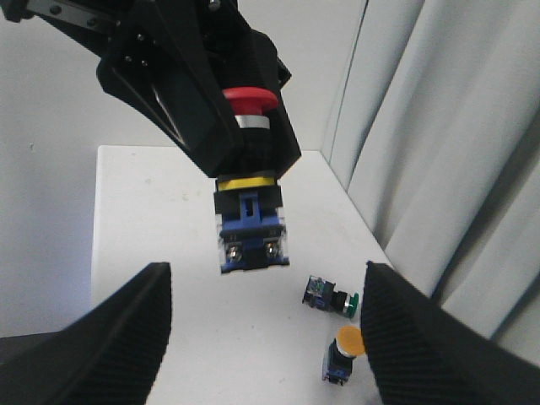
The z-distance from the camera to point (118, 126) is 79cm.
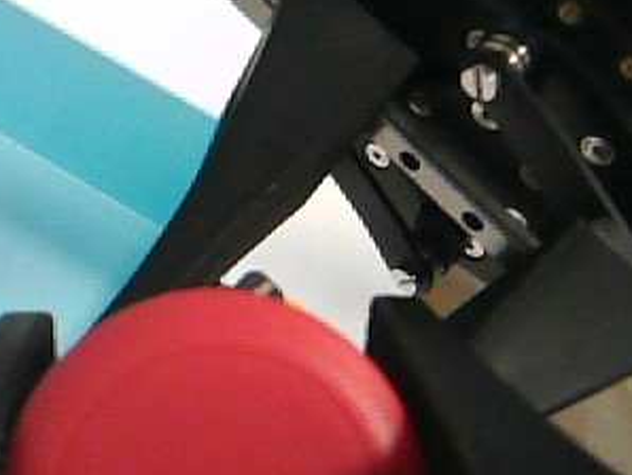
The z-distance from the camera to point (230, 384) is 9cm.
